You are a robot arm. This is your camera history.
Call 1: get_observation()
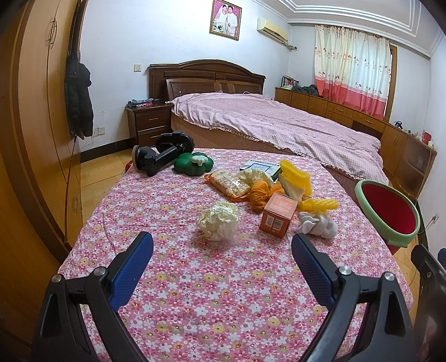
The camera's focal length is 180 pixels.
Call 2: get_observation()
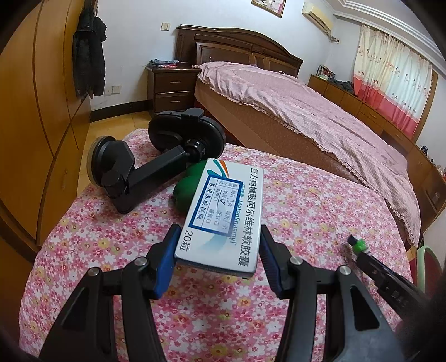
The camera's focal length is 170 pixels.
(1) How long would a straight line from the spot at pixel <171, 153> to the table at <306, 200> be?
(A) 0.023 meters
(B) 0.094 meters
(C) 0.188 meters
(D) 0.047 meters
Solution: C
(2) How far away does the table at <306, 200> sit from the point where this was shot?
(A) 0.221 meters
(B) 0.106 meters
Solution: A
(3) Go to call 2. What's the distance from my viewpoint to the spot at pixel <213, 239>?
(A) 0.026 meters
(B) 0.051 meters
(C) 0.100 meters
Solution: C
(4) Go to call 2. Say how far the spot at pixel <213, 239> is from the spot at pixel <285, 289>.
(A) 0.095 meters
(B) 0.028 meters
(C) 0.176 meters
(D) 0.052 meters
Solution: D
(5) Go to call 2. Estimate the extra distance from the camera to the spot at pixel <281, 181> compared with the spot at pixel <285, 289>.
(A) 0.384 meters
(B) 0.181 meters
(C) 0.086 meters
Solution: B
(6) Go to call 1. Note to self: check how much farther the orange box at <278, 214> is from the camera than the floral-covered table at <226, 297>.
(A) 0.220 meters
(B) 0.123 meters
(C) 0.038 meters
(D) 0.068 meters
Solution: D
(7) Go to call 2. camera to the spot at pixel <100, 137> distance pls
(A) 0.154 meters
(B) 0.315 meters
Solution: A
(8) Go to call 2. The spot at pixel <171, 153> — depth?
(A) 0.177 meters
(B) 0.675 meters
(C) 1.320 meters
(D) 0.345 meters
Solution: A
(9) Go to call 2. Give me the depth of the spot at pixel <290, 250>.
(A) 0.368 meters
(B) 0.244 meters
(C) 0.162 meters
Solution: C
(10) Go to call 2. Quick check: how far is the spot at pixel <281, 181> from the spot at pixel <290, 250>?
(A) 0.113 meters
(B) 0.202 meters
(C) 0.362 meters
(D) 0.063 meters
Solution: A
